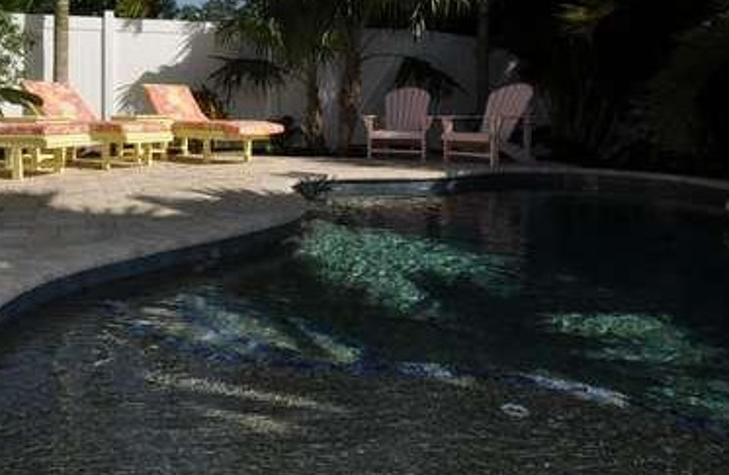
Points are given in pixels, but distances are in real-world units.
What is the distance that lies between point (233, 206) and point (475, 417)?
4022 mm

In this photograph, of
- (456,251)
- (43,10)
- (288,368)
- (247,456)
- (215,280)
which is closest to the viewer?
(247,456)

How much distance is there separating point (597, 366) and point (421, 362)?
30.9 inches

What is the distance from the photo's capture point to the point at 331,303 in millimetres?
4583

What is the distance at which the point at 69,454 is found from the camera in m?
2.49

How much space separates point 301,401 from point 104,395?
76cm

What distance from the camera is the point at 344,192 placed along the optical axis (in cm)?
931

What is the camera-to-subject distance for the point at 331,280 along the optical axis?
515 centimetres

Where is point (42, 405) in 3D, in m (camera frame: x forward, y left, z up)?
(2.84, 1.20, -0.63)

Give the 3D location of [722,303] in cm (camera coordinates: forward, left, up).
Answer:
(523, -205, -36)

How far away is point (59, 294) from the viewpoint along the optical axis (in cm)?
408

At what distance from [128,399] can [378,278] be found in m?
2.53

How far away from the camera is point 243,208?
6.64 meters

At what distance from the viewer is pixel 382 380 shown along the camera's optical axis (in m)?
3.40

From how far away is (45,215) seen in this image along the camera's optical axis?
5.74 m

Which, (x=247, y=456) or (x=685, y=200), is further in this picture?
(x=685, y=200)

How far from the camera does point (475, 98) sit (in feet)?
44.8

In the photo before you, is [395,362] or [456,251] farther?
[456,251]

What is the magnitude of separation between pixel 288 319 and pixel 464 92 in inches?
425

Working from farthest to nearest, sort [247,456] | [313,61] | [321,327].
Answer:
[313,61] → [321,327] → [247,456]

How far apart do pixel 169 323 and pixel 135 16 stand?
31.2 feet

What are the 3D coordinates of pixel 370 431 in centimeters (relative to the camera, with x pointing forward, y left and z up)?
(290, 0, -67)

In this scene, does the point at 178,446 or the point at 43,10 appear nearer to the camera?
the point at 178,446
